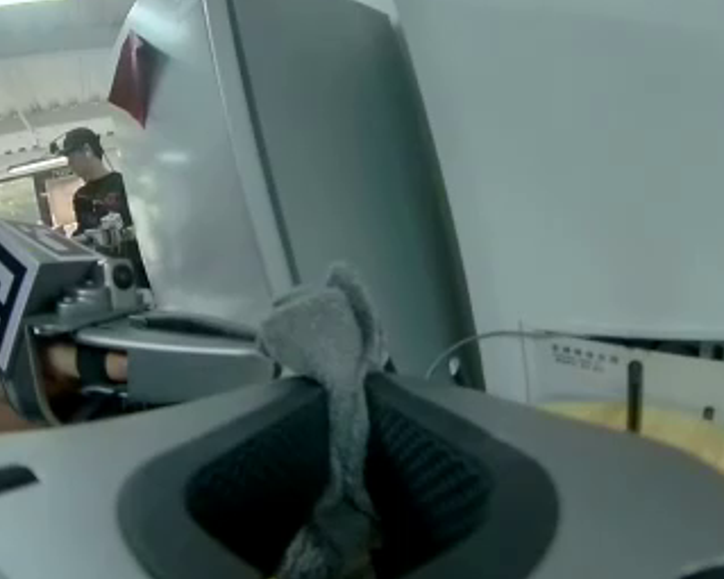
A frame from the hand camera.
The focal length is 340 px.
Input: does the grey cloth located at x=334, y=325 sit closer to the lens than the point at x=645, y=396 does
Output: yes
Input: Which one is deeper in the image, the point at x=66, y=291 or the point at x=137, y=187?
Output: Of the two, the point at x=137, y=187 and the point at x=66, y=291, the farther is the point at x=137, y=187.
Input: I'm trying to figure out if the point at x=123, y=80 or the point at x=203, y=87 is closer to the camera. Which?
Output: In this photo, of the point at x=123, y=80 and the point at x=203, y=87, the one closer to the camera is the point at x=203, y=87.
Input: How far are the grey cloth located at x=334, y=325 and the point at x=327, y=355 from each other, in cm?
Output: The point at x=327, y=355 lies at a distance from the grey cloth located at x=334, y=325 of about 0.9 cm.
Input: Looking at this photo, what's the depth of the point at x=323, y=387, in cm?
Output: The camera is separated from the point at x=323, y=387 by 10.6 cm.
Input: Say whether the point at x=327, y=355 is located less than 30 cm from the camera that shot this.
Output: yes
